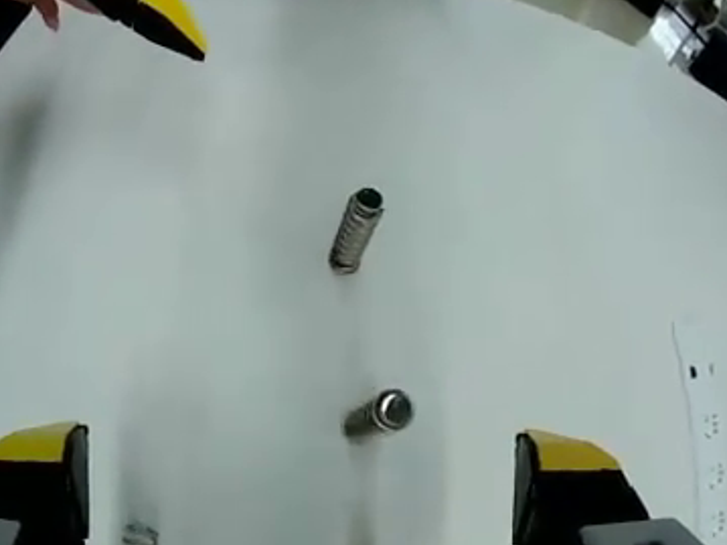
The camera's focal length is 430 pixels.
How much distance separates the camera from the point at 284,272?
21.7 cm

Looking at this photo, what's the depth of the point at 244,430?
17.7 cm

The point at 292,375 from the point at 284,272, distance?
5.4 cm

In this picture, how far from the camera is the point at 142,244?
20.4 cm

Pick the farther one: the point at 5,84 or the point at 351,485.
the point at 5,84

